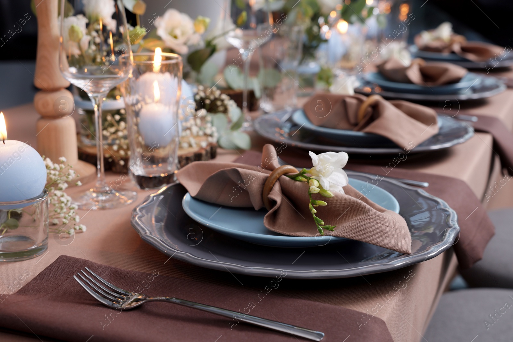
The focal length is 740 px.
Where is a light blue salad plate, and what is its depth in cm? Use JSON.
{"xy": [255, 225], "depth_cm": 65.3}
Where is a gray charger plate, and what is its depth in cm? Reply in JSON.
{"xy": [295, 263], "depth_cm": 60.7}
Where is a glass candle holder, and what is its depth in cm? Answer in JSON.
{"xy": [153, 117], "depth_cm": 77.9}
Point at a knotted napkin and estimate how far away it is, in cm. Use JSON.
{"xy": [295, 203], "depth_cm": 64.7}
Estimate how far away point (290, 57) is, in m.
1.15
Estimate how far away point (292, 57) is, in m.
1.15
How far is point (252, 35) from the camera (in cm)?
102.3
